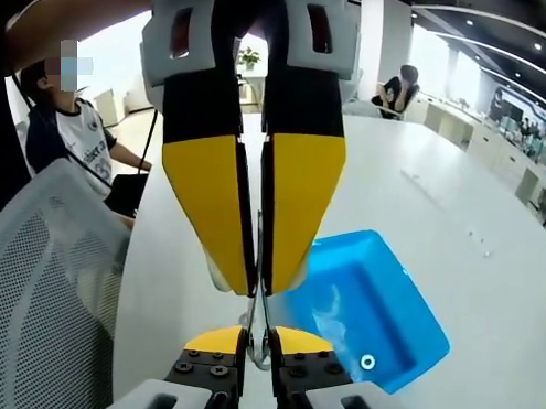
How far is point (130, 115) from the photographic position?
3.78 metres

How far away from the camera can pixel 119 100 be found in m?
3.29

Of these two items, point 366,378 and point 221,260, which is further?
point 366,378

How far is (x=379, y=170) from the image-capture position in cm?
49.6

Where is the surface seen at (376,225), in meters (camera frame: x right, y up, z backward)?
(0.165, -0.031, -0.344)

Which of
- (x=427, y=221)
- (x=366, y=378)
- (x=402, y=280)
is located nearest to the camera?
(x=366, y=378)

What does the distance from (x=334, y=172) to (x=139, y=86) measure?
15.979 feet

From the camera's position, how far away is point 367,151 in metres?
0.58

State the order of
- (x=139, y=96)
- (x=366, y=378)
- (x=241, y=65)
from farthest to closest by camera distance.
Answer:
1. (x=139, y=96)
2. (x=241, y=65)
3. (x=366, y=378)

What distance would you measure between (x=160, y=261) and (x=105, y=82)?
14.909ft

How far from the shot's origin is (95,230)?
0.24 m

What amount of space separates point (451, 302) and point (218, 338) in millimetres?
312

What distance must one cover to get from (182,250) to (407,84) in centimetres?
234.3

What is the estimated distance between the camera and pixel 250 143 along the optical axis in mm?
565

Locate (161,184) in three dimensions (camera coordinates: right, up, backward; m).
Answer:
(-0.211, 0.041, -0.410)

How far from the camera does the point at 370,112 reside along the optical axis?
1.99 m

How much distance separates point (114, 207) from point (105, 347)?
669 mm

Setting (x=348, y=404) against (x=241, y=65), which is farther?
(x=241, y=65)

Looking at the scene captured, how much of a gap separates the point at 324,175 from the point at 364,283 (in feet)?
0.78

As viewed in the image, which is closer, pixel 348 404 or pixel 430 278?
pixel 348 404

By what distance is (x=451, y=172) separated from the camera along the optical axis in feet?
1.82

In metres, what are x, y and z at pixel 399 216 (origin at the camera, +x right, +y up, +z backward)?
(0.222, -0.017, -0.366)

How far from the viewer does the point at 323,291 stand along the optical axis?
24.5 centimetres
